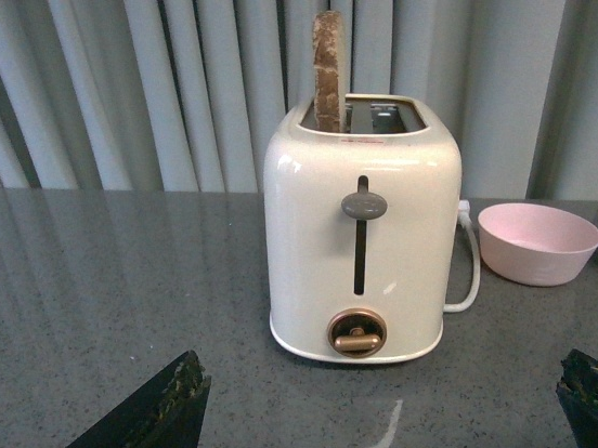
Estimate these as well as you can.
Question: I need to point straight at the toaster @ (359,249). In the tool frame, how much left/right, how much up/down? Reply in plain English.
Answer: Aligning the claw with the toaster @ (359,249) in the gripper's frame takes 0.4 cm right and 4.9 cm down.

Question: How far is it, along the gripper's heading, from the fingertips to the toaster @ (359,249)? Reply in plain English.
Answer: Moving straight along its axis, the tool tip reaches the level of the toaster @ (359,249) after 14.8 cm.

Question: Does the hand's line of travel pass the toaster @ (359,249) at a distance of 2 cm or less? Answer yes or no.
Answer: No.

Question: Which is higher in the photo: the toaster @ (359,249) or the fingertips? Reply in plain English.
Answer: The toaster @ (359,249) is higher in the photo.

